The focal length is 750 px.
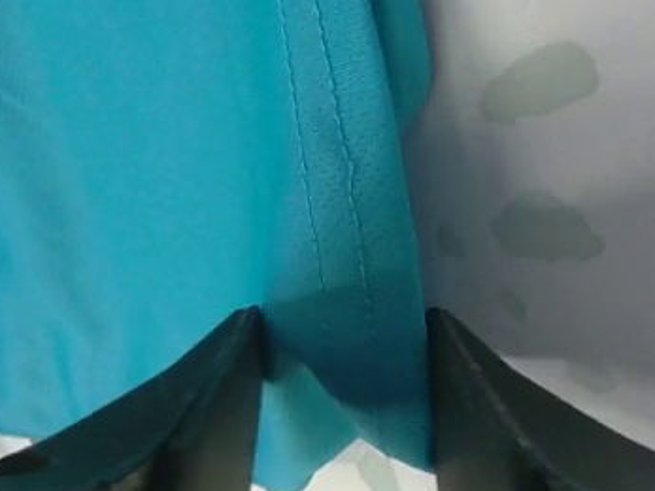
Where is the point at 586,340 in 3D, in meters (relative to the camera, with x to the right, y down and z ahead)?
(0.049, 0.018, 0.138)

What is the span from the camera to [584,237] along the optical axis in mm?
127

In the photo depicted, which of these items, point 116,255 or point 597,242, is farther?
point 116,255

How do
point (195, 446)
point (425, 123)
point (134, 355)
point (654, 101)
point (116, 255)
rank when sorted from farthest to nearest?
point (134, 355), point (116, 255), point (425, 123), point (654, 101), point (195, 446)

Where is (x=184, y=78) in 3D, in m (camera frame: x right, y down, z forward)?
(-0.031, -0.036, 0.160)

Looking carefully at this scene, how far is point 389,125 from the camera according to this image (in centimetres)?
12.0

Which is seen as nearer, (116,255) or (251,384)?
(251,384)

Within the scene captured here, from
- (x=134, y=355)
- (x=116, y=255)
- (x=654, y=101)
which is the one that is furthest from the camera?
(x=134, y=355)

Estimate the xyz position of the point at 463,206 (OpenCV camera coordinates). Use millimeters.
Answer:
(26, -7, 139)

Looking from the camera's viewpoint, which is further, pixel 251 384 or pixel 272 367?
pixel 272 367

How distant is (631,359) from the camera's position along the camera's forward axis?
0.441 feet

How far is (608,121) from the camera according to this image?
11.5 cm

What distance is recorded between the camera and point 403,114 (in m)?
0.131

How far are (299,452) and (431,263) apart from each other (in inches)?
2.16

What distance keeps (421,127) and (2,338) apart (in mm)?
198

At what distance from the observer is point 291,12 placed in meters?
0.117

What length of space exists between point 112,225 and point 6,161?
0.037 meters

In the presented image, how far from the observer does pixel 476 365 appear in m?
0.109

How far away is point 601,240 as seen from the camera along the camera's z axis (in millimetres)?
126

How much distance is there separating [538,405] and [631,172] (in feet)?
0.148

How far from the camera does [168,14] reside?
0.153 metres

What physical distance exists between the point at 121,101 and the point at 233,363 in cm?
8.8

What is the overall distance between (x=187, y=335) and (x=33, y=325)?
0.074 m
